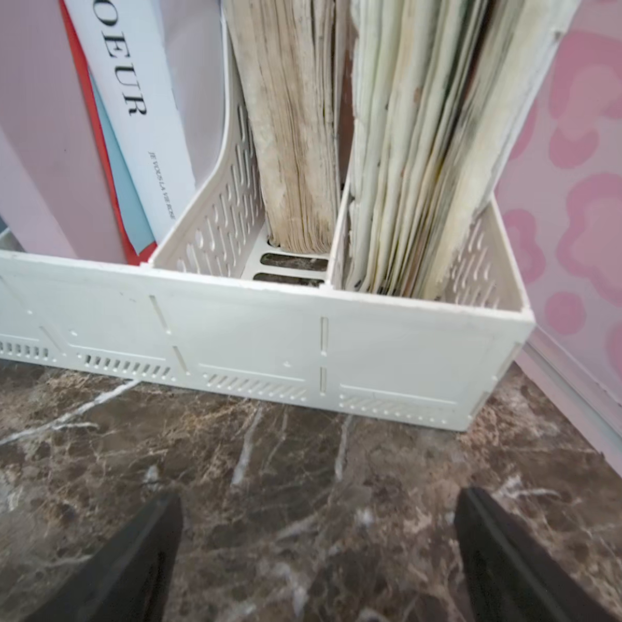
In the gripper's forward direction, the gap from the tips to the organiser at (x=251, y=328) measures 81 mm.
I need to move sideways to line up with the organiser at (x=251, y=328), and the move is 31 mm left.
